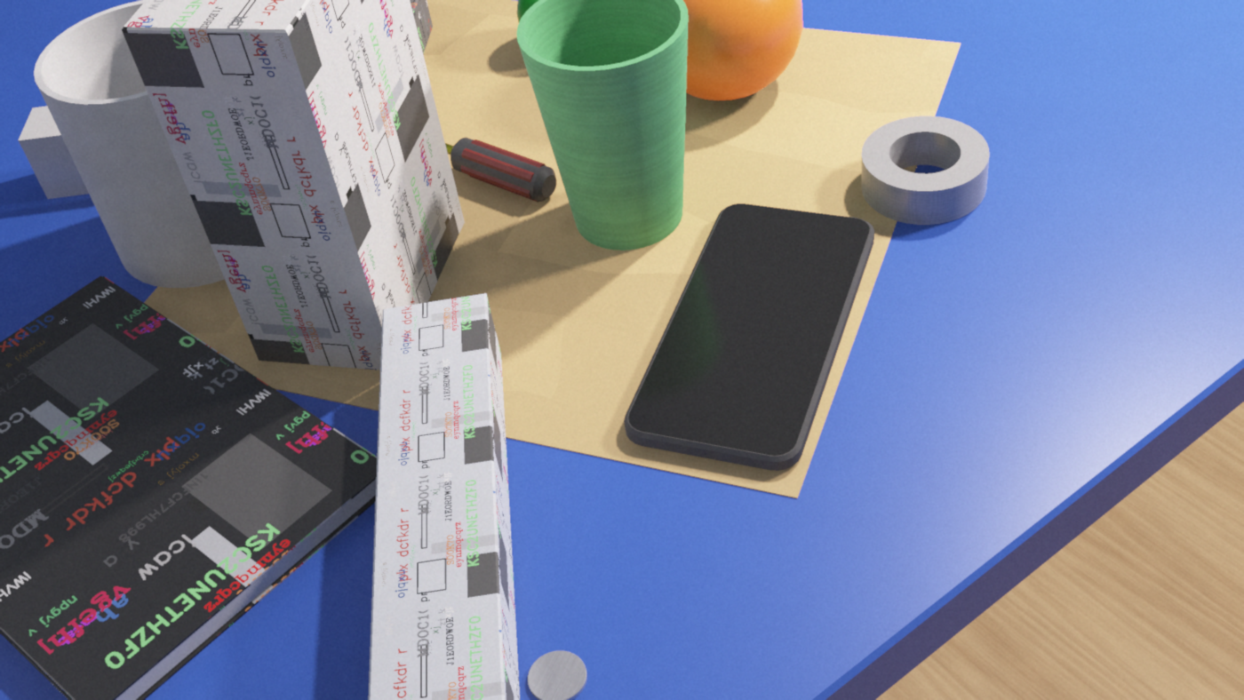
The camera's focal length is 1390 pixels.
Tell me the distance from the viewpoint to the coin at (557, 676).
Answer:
475 millimeters.
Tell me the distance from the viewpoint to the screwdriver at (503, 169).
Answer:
663 millimeters.
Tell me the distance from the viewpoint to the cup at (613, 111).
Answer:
572 millimeters.
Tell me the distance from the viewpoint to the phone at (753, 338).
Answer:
573 millimeters.
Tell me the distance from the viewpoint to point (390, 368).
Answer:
544 millimeters.
